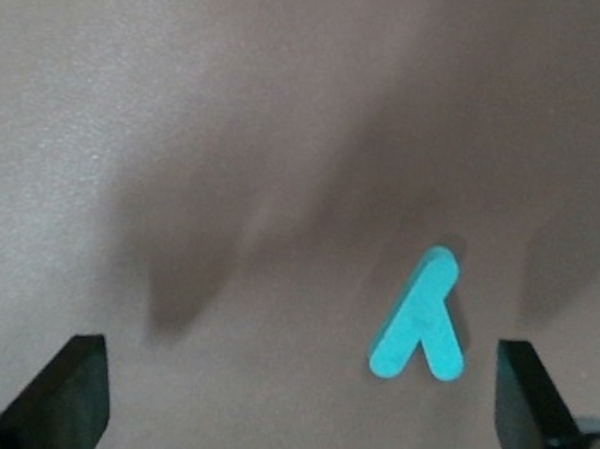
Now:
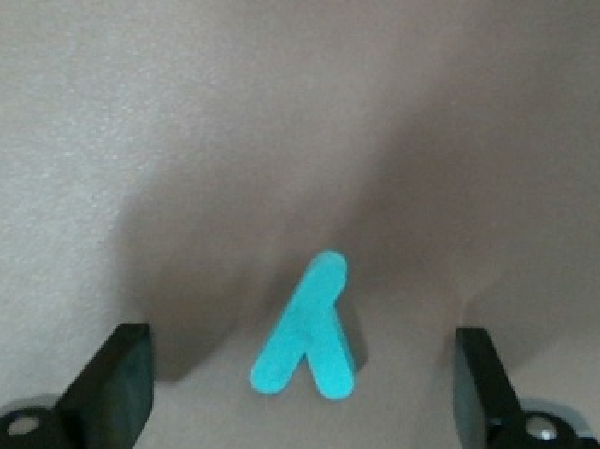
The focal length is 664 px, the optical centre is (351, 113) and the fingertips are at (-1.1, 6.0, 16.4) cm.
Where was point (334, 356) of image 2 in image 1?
[446, 343]
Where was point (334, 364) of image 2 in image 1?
[445, 350]
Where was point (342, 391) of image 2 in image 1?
[453, 374]
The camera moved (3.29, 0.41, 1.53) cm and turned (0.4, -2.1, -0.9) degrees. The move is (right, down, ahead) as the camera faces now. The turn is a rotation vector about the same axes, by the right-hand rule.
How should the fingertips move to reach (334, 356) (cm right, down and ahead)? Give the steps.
Match in image 1: (446, 343)
Lens distortion: small
Corrected for the turn = (446, 343) rotated by (-0.4, 2.1, 0.9) degrees = (468, 351)
Shift in x = 468 - 334 = 134 px
Pixels from centre = 468 - 351 = 117 px
Depth = (focal length * move right - pixels from centre * move ahead) / shift = (664 * 3.29 - 117 * 1.53) / 134 = (2184.56 - 179.01) / 134 = 2005.55 / 134 = 15.0 cm
Right of the camera = (x - centre x) * depth / focal length = (334 - 351) * 15.0 / 664 = -0.4 cm
Down from the camera = (y - centre y) * depth / focal length = (356 - 113) * 15.0 / 664 = 5.5 cm
From the fingertips = (right, down, depth) - fingertips = (-0.4, 5.5, 15.0) - (-1.1, 6.0, 16.4) = (0.7, -0.5, -1.4) cm
Would closing now pinch that exact spot? yes
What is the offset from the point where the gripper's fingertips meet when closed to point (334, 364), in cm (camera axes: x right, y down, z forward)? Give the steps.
Match in image 1: (445, 350)
Lens distortion: small
Corrected for the turn = (445, 350) rotated by (-0.4, 2.1, 0.9) degrees = (466, 358)
Shift in x = 466 - 334 = 132 px
Pixels from centre = 466 - 351 = 115 px
Depth = (focal length * move right - pixels from centre * move ahead) / shift = (664 * 3.29 - 115 * 1.53) / 132 = (2184.56 - 175.95) / 132 = 2008.61 / 132 = 15.2 cm
Right of the camera = (x - centre x) * depth / focal length = (334 - 351) * 15.2 / 664 = -0.4 cm
Down from the camera = (y - centre y) * depth / focal length = (364 - 113) * 15.2 / 664 = 5.7 cm
From the fingertips = (right, down, depth) - fingertips = (-0.4, 5.7, 15.2) - (-1.1, 6.0, 16.4) = (0.7, -0.3, -1.2) cm
Would closing now pinch that exact spot? yes
